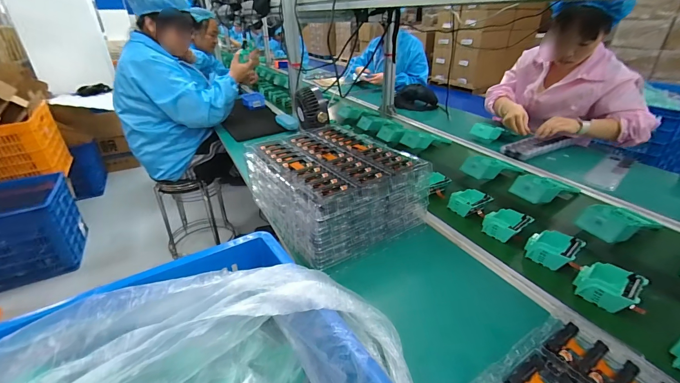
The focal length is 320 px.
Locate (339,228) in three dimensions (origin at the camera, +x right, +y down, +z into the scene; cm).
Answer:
(0.0, 6.7, 58.6)

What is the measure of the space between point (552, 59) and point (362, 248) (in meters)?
1.183

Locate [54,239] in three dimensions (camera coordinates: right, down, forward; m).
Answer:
(-1.442, 0.241, 1.625)

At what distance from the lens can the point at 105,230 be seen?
6.832 ft

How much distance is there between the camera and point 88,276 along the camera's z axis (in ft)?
6.145

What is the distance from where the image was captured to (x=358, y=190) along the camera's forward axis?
0.582m

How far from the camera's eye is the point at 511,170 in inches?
40.06

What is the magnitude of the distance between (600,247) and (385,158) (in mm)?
495

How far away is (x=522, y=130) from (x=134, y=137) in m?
1.612

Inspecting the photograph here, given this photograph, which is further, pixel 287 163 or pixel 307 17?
pixel 307 17

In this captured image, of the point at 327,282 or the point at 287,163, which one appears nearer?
the point at 327,282

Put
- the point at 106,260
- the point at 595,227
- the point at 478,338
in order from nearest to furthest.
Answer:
the point at 478,338 < the point at 595,227 < the point at 106,260

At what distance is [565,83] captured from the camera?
124.2 cm

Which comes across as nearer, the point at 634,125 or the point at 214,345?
the point at 214,345

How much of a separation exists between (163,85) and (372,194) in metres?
1.188

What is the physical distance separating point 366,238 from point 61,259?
1.817 m

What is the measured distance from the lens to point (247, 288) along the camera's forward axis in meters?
0.468

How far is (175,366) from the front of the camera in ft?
1.362

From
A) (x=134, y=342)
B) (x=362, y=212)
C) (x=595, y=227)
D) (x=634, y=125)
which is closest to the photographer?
(x=134, y=342)

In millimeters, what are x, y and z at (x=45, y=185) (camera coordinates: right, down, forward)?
(-1739, -35, 1899)

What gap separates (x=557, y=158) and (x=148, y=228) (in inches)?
90.69

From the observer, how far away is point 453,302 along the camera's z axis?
22.84 inches

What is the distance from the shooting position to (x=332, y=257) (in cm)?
60.2
